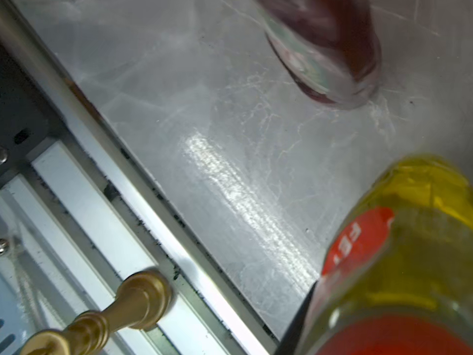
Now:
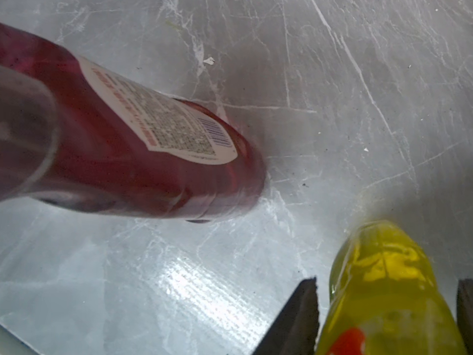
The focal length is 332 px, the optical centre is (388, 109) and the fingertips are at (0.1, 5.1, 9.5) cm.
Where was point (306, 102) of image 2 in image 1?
[433, 22]
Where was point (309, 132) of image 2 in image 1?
[428, 53]
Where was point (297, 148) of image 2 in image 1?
[413, 65]
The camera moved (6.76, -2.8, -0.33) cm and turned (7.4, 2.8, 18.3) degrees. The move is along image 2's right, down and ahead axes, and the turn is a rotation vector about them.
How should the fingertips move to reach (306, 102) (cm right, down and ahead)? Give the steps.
Match in image 1: (433, 22)
Lens distortion: small
Without the rotation = (433, 22) rotated by (-7.4, -2.8, -18.3) degrees = (394, 59)
Disparity in x = 394 - 306 = 88 px
Pixels from centre = 394 - 388 = 6 px
Depth = (focal length * move right - pixels from centre * move ahead) / disparity = (332 * 6.76 - 6 * (-0.33)) / 88 = (2244.32 - (-1.98)) / 88 = 2246.3 / 88 = 25.5 cm
Right of the camera = (x - centre x) * depth / focal length = (306 - 388) * 25.5 / 332 = -6.3 cm
Down from the camera = (y - centre y) * depth / focal length = (102 - 109) * 25.5 / 332 = -0.5 cm
From the fingertips = (right, down, depth) - fingertips = (-6.3, -0.5, 25.5) - (0.1, 5.1, 9.5) = (-6.4, -5.6, 16.0) cm
If I closed now, would that point be between the fingertips? no
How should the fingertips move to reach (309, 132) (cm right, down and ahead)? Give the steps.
Match in image 1: (428, 53)
Lens distortion: small
Without the rotation = (428, 53) rotated by (-7.4, -2.8, -18.3) degrees = (399, 89)
Disparity in x = 399 - 309 = 90 px
Pixels from centre = 399 - 388 = 11 px
Depth = (focal length * move right - pixels from centre * move ahead) / disparity = (332 * 6.76 - 11 * (-0.33)) / 90 = (2244.32 - (-3.63)) / 90 = 2247.95 / 90 = 25.0 cm
Right of the camera = (x - centre x) * depth / focal length = (309 - 388) * 25.0 / 332 = -5.9 cm
Down from the camera = (y - centre y) * depth / focal length = (132 - 109) * 25.0 / 332 = 1.7 cm
From the fingertips = (right, down, depth) - fingertips = (-5.9, 1.7, 25.0) - (0.1, 5.1, 9.5) = (-6.0, -3.4, 15.5) cm
If I closed now, would that point be between the fingertips? no
